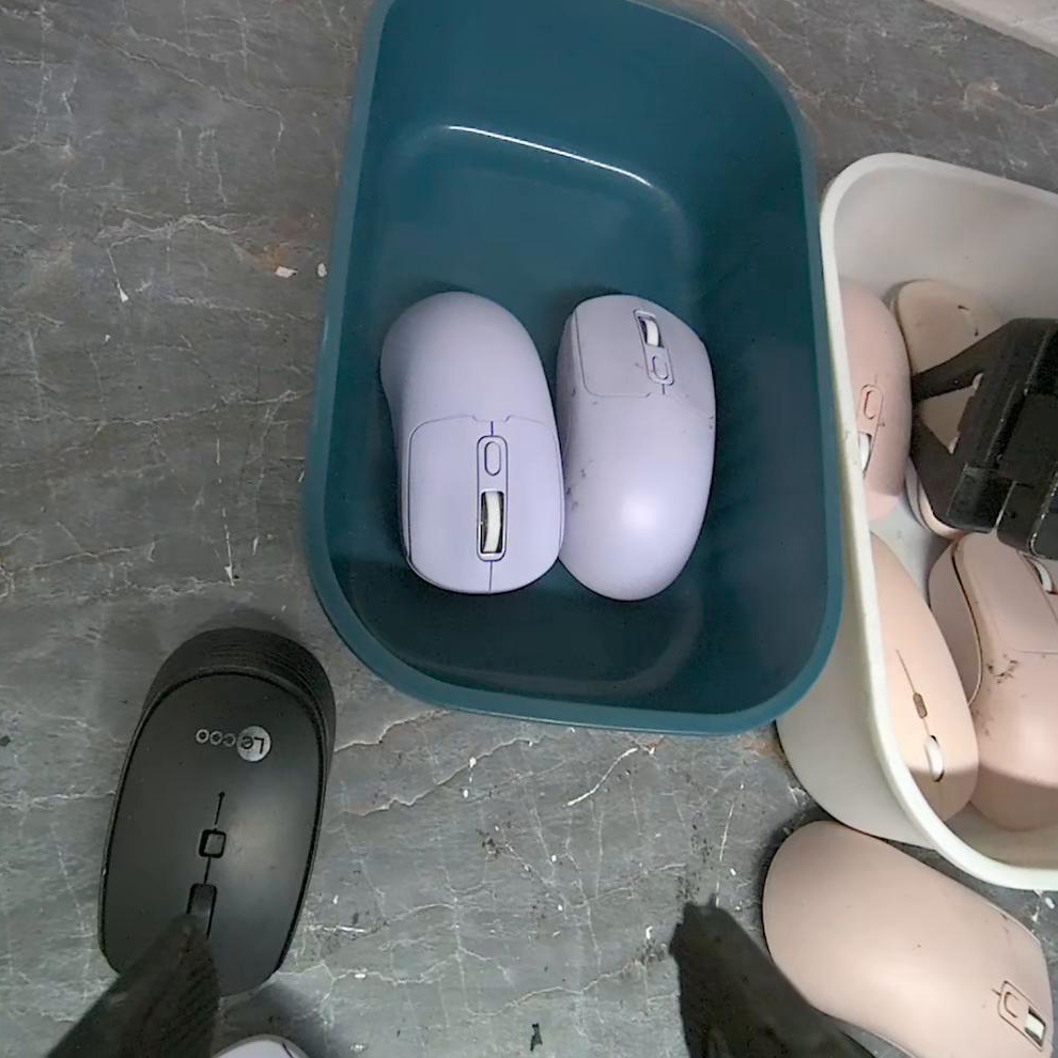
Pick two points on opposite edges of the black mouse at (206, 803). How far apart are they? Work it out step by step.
Actual size ≈ 5.7 cm
Edges: (118, 785), (319, 827)
Size in pixels = √((319 - 118)² + (827 - 785)²) = 205 px
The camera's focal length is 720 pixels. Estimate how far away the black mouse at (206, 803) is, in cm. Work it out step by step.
Depth = focal length × actual size / size in pixels = 720 × 5.7 / 205 = 20.0 cm
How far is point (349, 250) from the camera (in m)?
0.211
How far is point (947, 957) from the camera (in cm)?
23.4
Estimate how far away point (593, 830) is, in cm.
25.3
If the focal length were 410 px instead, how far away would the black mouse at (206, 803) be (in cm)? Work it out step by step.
Depth = focal length × actual size / size in pixels = 410 × 5.7 / 205 = 11.4 cm
